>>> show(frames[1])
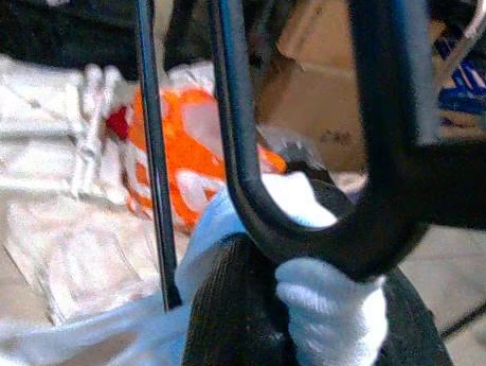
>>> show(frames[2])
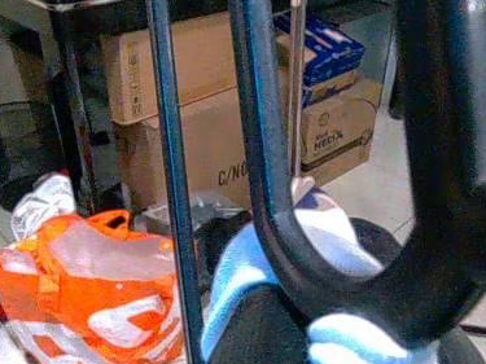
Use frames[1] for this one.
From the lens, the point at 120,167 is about 1150 millimetres away.
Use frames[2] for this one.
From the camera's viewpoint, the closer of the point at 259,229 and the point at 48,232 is the point at 259,229.
